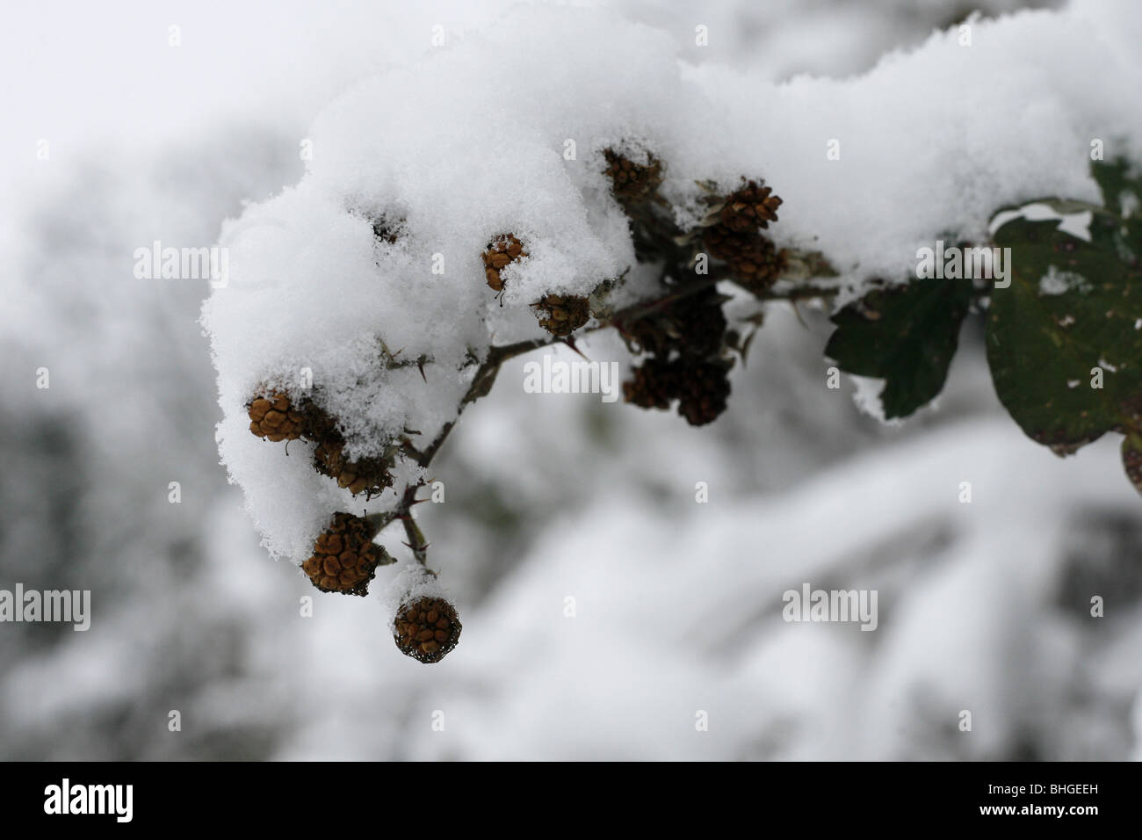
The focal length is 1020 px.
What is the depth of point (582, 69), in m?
0.151
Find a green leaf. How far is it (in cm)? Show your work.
Location: (902, 339)
Edge pixels: (857, 375), (970, 280)
Span in the image = sqrt((970 - 857)^2 + (375 - 280)^2) = 148 px
True span: about 2.6 cm
Distance = focal length * true span / span in the image = 1020 * 2.6 / 148 = 17.9 cm
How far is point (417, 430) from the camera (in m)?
0.144
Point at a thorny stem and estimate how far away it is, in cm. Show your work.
Location: (526, 348)
Edge pixels: (365, 519), (834, 289)
Span in the image = sqrt((834 - 365)^2 + (519 - 289)^2) = 522 px
True span: about 7.6 cm
Distance = focal length * true span / span in the image = 1020 * 7.6 / 522 = 14.9 cm
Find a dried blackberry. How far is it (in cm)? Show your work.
Location: (345, 557)
Edge pixels: (322, 591), (368, 523)
Span in the image = sqrt((368 - 322)^2 + (591 - 523)^2) = 82 px
True span: about 1.1 cm
Distance = focal length * true span / span in the image = 1020 * 1.1 / 82 = 13.7 cm
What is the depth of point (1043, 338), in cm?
17.1
